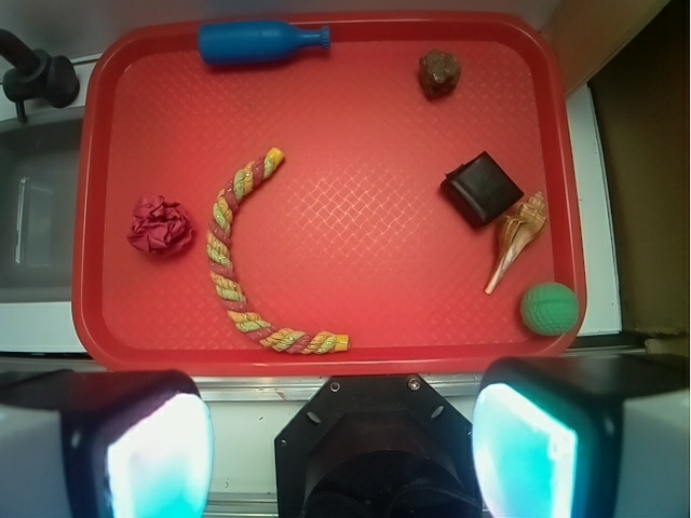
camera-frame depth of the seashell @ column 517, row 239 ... 10.8 inches
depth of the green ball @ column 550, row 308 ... 10.0 inches
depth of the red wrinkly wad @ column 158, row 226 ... 10.8 inches
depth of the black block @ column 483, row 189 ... 10.7 inches
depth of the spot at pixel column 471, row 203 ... 10.7 inches
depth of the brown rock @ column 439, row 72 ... 11.3 inches
